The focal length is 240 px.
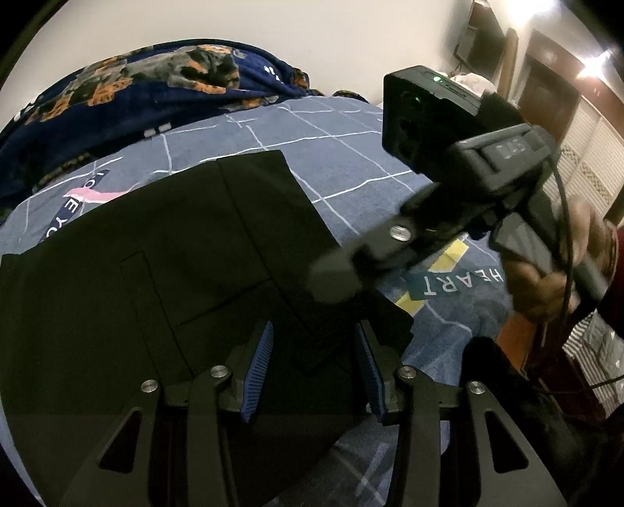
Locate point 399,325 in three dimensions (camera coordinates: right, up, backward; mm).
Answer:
(47, -34, -122)

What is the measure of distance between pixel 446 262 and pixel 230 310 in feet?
0.647

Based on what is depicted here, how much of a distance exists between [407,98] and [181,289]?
0.563 ft

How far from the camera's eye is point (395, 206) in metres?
0.248

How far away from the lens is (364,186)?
0.857ft

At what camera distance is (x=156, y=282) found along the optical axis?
0.382 feet

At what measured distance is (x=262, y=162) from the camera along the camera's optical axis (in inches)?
6.24

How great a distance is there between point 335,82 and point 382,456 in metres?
0.897

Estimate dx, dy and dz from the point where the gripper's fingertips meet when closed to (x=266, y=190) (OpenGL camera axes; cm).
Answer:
(-3.0, 8.3, -2.1)

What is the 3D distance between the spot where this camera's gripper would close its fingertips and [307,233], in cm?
5.6

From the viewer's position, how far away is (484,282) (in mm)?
192

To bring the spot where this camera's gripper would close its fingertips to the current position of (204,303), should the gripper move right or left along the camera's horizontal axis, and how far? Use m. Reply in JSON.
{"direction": "left", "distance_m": 0.058}

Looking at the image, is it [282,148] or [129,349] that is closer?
[129,349]

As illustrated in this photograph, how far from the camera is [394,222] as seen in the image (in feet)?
0.268

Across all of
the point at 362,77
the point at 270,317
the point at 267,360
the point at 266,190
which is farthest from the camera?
the point at 362,77

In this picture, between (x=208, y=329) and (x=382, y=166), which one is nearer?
(x=208, y=329)

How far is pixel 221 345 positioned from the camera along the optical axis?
0.110 m

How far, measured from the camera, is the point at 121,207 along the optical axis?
12.1cm

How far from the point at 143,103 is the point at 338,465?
457 mm

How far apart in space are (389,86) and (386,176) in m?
0.184

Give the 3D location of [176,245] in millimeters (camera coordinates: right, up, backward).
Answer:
(-81, 11, -127)

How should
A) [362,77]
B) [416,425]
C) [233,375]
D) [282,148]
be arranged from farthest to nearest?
[362,77]
[282,148]
[233,375]
[416,425]

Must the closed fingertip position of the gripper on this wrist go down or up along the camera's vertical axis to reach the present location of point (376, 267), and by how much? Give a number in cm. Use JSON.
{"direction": "up", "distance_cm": 3.3}

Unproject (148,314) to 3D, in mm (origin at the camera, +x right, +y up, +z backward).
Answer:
(-90, -28, -107)

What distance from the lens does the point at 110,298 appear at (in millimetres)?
102

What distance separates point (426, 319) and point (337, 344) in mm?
88

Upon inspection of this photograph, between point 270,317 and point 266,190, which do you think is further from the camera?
point 266,190
